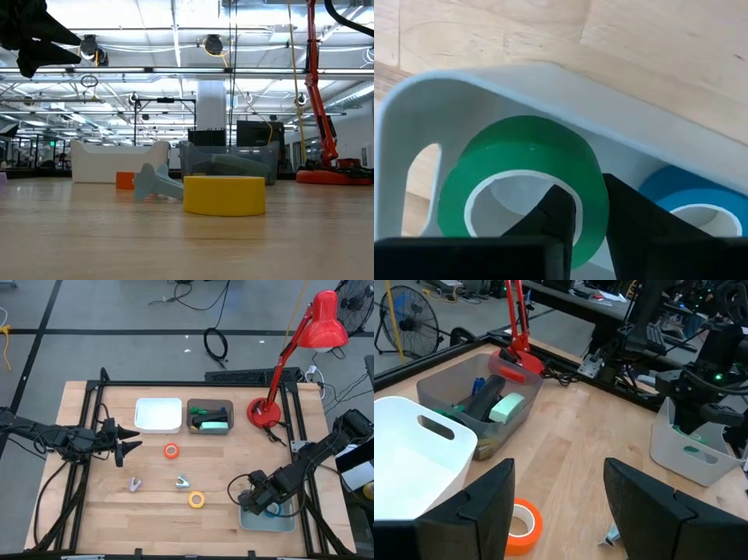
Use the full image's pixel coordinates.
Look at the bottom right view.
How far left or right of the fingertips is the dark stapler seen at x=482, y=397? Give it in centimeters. left 10.0 cm
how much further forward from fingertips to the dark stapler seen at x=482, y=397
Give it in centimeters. 32.1 cm
